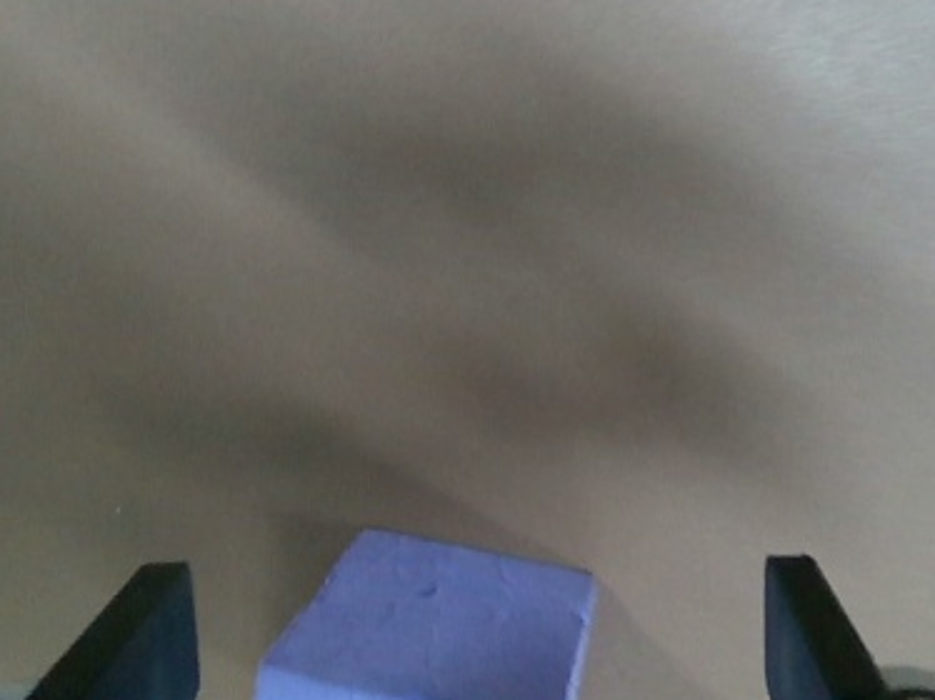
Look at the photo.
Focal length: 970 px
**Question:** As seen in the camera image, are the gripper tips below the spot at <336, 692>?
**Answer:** No

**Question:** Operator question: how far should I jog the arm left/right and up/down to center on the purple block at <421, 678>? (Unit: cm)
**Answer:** Left 1.3 cm, down 3.2 cm

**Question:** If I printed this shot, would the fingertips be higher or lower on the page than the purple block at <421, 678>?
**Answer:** Higher

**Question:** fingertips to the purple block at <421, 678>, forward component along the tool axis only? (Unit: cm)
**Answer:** About 1.9 cm

